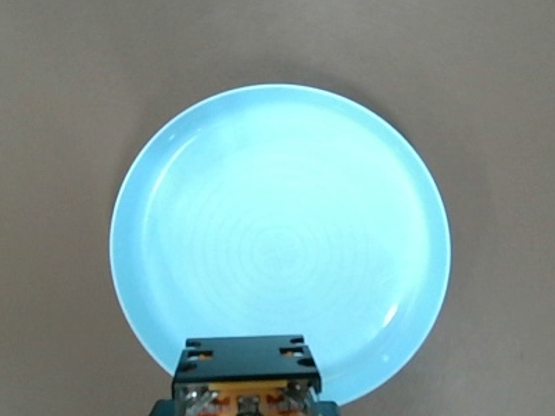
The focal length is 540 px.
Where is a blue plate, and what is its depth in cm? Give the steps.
Pixel: (279, 212)
Endpoints: (115, 207), (449, 267)
Size in pixels = √((449 − 115)² + (267 − 207)²) = 339 px
Actual size ≈ 18.3 cm
Depth = focal length × actual size ÷ size in pixels = 540 × 18.3 ÷ 339 = 29.2 cm
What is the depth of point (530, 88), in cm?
28.1
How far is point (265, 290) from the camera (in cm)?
31.4
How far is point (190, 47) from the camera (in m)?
0.288
